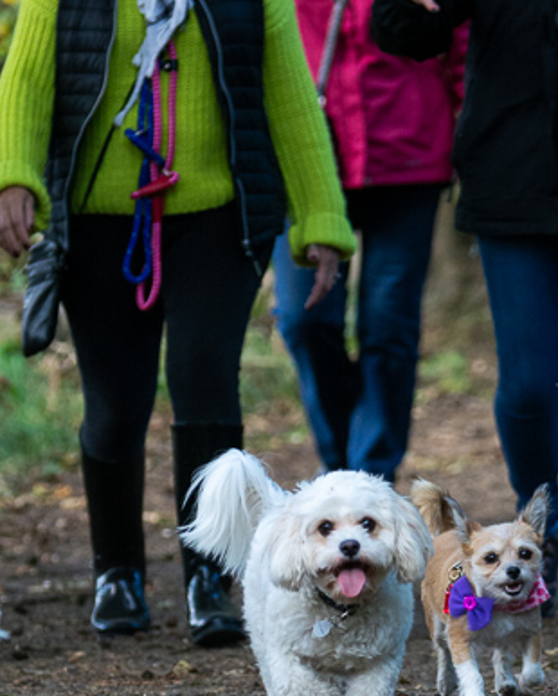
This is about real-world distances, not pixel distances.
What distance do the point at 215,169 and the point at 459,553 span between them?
170cm

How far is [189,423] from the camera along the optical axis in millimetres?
10510

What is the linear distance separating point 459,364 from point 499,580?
12420 mm

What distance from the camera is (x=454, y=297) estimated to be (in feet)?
72.7

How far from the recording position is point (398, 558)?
26.5 ft

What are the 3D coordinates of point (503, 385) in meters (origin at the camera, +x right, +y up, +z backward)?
(0.71, -0.12, -11.13)

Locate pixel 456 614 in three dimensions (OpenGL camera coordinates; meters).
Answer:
(0.45, -0.68, -8.95)

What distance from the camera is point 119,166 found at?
33.8 ft

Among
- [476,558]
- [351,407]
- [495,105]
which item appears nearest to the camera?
[476,558]

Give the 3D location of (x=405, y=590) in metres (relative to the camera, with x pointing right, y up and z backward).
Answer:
(0.30, -0.58, -8.37)

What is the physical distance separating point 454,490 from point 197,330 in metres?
5.94

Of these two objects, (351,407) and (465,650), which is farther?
(351,407)

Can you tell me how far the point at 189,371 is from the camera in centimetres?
1043

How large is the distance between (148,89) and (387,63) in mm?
1985

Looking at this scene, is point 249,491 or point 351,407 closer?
point 249,491

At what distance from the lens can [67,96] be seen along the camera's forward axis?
10.3m

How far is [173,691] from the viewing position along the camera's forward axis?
32.0 feet

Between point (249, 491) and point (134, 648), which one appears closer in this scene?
point (249, 491)

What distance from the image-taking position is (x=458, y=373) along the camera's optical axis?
69.2 ft

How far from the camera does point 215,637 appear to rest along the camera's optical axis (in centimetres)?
1074

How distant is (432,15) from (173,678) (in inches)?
89.3

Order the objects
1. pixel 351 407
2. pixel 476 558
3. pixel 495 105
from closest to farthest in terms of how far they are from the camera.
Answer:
pixel 476 558 < pixel 495 105 < pixel 351 407

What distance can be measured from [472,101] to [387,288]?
1.32 meters
